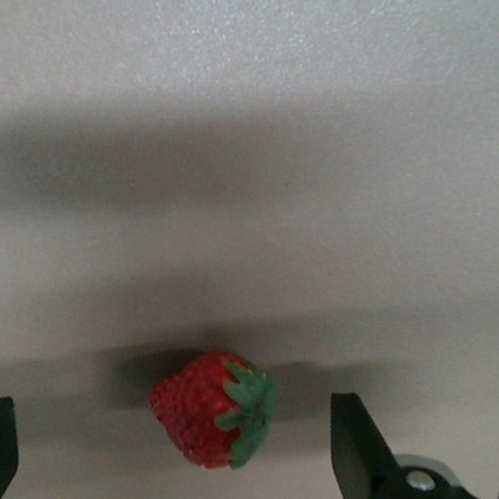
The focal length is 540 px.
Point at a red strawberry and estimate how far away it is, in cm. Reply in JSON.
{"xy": [214, 408], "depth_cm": 14.7}
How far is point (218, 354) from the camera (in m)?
0.161
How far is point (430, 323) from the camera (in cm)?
16.1
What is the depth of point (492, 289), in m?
0.158
